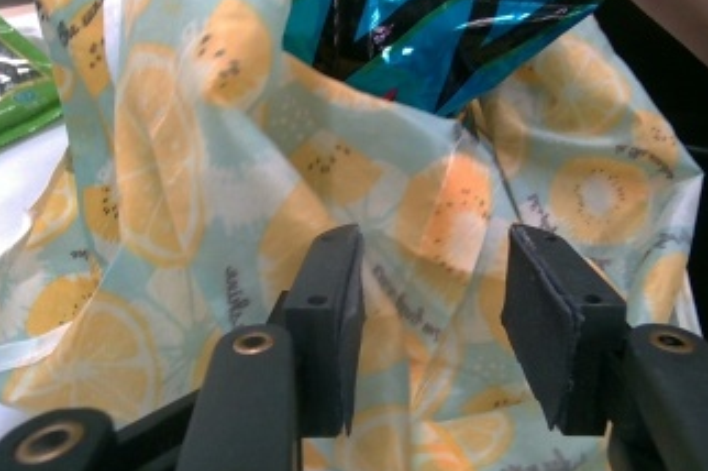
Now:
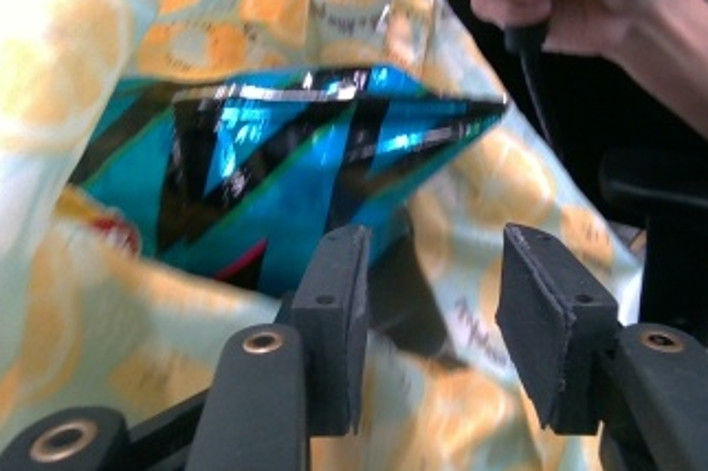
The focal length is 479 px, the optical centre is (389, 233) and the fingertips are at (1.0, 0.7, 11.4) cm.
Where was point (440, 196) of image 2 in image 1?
[519, 108]
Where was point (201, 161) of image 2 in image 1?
[354, 12]
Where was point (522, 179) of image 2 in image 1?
[600, 85]
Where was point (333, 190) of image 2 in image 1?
[454, 53]
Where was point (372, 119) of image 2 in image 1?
out of view
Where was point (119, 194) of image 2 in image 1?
[285, 37]
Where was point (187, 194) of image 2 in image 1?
[340, 41]
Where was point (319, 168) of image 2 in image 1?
[447, 30]
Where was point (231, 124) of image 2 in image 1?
out of view
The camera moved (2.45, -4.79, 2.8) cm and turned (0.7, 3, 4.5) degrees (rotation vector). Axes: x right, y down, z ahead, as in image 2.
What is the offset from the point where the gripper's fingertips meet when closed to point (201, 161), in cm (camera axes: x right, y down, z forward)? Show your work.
Match in image 1: (354, 12)
Lens distortion: small
Without the rotation = (354, 12) rotated by (-0.7, -3, -4.5) degrees = (312, 22)
Parallax in y = 22 − 161 = -139 px
Pixels from centre = 22 − 233 = -211 px
Depth = (focal length × move down − pixels from centre × move ahead) ÷ parallax = (479 × (-4.79) − (-211) × 2.8) ÷ (-139) = (-2294.41 − (-590.8)) ÷ (-139) = -1703.61 ÷ (-139) = 12.3 cm
Right of the camera = (x − centre x) × depth ÷ focal length = (201 − 389) × 12.3 ÷ 479 = -4.8 cm
Down from the camera = (y − centre y) × depth ÷ focal length = (161 − 233) × 12.3 ÷ 479 = -1.8 cm
From the fingertips = (right, down, depth) − fingertips = (-4.8, -1.8, 12.3) − (1.0, 0.7, 11.4) = (-5.8, -2.5, 0.9) cm
Between the fingers? no
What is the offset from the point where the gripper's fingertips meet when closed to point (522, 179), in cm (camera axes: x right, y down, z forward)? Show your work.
Match in image 1: (600, 85)
Lens distortion: small
Without the rotation = (600, 85) rotated by (-0.7, -3, -4.5) degrees = (558, 80)
Parallax in y = 80 − 179 = -99 px
Pixels from centre = 80 − 233 = -153 px
Depth = (focal length × move down − pixels from centre × move ahead) ÷ parallax = (479 × (-4.79) − (-153) × 2.8) ÷ (-99) = (-2294.41 − (-428.4)) ÷ (-99) = -1866.01 ÷ (-99) = 18.8 cm
Right of the camera = (x − centre x) × depth ÷ focal length = (522 − 389) × 18.8 ÷ 479 = 5.2 cm
Down from the camera = (y − centre y) × depth ÷ focal length = (179 − 233) × 18.8 ÷ 479 = -2.1 cm
From the fingertips = (right, down, depth) − fingertips = (5.2, -2.1, 18.8) − (1.0, 0.7, 11.4) = (4.2, -2.8, 7.4) cm
Between the fingers? no
